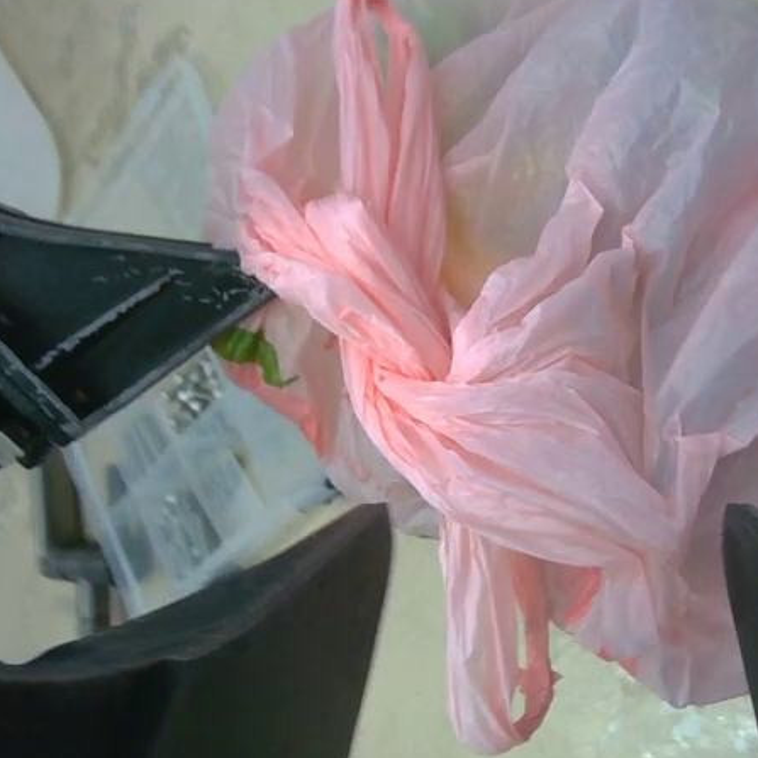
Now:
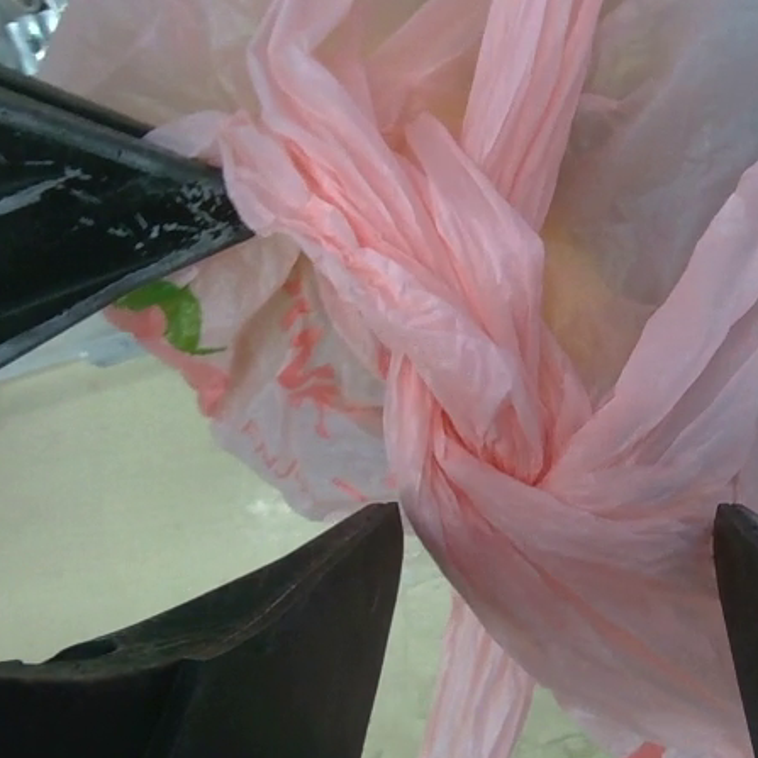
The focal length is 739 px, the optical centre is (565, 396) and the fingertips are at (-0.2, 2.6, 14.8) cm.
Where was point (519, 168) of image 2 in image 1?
[388, 195]
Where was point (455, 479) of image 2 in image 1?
[386, 393]
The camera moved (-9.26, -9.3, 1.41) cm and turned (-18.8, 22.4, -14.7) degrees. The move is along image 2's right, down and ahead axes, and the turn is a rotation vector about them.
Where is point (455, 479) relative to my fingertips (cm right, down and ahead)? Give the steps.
Same point in image 1: (386, 393)
Lens distortion: small
With the camera's turn undone = (386, 393) rotated by (18.8, -22.4, 14.7) degrees = (44, 7)
Disparity in y = 7 − 479 = -472 px
Pixels from centre = 7 − 396 = -389 px
Depth = (focal length × move down − pixels from centre × move ahead) ÷ disparity = (739 × (-9.3) − (-389) × 1.41) ÷ (-472) = (-6872.7 − (-548.49)) ÷ (-472) = -6324.21 ÷ (-472) = 13.4 cm
Right of the camera = (x − centre x) × depth ÷ focal length = (455 − 565) × 13.4 ÷ 739 = -2.0 cm
Down from the camera = (y − centre y) × depth ÷ focal length = (479 − 396) × 13.4 ÷ 739 = 1.5 cm
Offset = (right, down, depth) − fingertips = (-2.0, 1.5, 13.4) − (-0.2, 2.6, 14.8) = (-1.8, -1.1, -1.4) cm
Between the fingers? maybe
